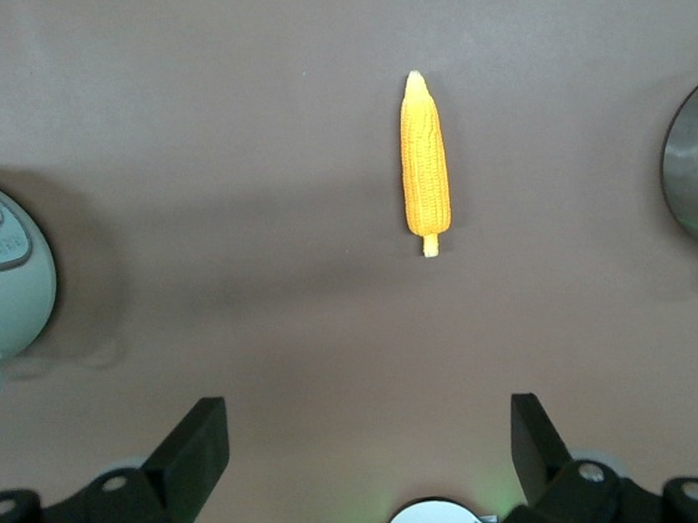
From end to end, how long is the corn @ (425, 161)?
around 0.210 meters
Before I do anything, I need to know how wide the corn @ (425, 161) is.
Around 0.050 meters, I'd say.
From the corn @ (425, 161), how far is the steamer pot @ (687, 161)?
Around 0.283 meters.
